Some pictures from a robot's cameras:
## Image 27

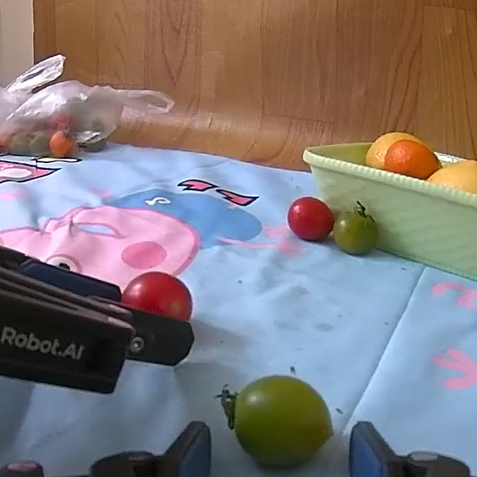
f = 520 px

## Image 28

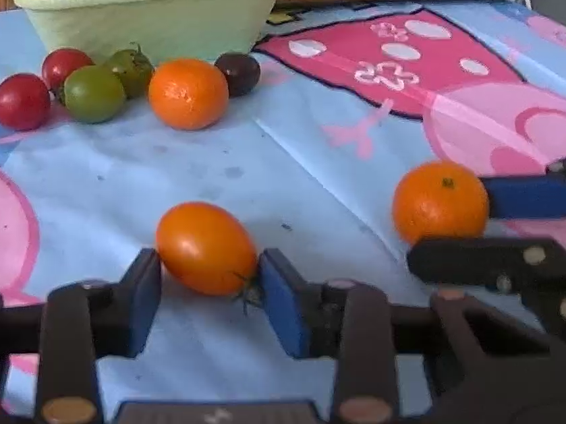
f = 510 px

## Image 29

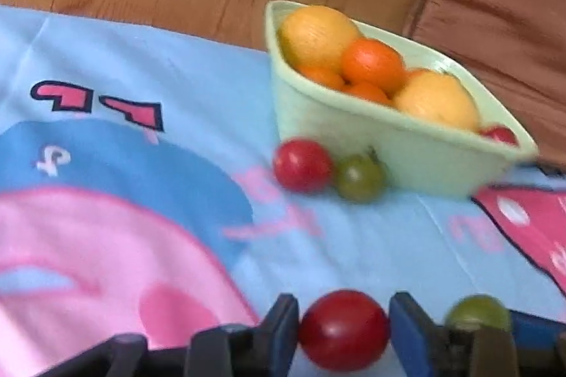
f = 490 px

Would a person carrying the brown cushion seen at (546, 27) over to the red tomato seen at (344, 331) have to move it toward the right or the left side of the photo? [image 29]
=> Left.
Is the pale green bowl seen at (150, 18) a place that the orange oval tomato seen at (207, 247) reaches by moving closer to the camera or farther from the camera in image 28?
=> Farther.
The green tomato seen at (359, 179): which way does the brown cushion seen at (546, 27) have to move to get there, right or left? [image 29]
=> Left.
